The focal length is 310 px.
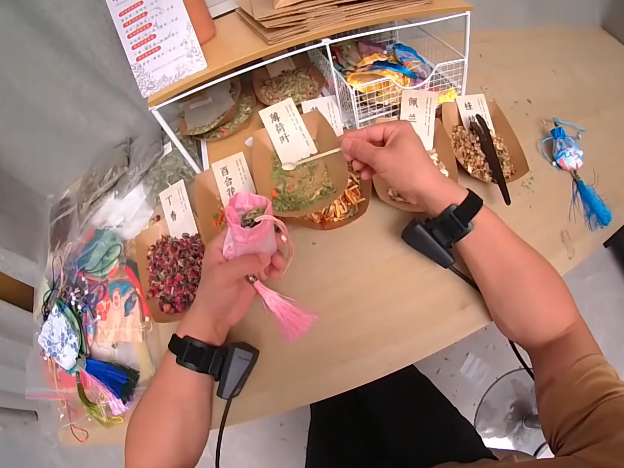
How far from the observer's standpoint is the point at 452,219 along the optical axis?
30.8 cm

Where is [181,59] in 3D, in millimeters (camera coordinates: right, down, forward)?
(-169, -229, 338)

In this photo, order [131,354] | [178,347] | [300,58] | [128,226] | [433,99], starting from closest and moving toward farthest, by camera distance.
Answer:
[178,347] → [131,354] → [433,99] → [128,226] → [300,58]

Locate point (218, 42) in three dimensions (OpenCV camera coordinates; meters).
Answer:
(-0.144, -0.300, 0.407)

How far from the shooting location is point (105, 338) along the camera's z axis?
0.368 m

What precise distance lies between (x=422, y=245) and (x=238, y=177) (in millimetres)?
287

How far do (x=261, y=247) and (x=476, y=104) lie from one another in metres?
0.422

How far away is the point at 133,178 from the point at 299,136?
0.301m

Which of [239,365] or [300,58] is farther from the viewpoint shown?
[300,58]

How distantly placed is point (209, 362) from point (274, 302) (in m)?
0.108

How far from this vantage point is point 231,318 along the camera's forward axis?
34.5cm

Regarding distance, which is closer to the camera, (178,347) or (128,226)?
(178,347)

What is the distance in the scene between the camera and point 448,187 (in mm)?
306

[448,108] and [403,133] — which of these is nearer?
[403,133]

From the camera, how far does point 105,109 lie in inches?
19.52

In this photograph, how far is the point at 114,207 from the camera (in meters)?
0.494

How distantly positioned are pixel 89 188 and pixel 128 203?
0.310 feet

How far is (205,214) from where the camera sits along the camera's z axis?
433mm

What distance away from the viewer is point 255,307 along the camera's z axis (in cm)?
38.6

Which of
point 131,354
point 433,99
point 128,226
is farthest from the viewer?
point 128,226

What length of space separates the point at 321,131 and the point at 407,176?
0.589 feet

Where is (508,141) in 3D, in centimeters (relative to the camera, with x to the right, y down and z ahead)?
(31.5, -14.9, 41.6)

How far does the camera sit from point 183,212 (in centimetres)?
44.3
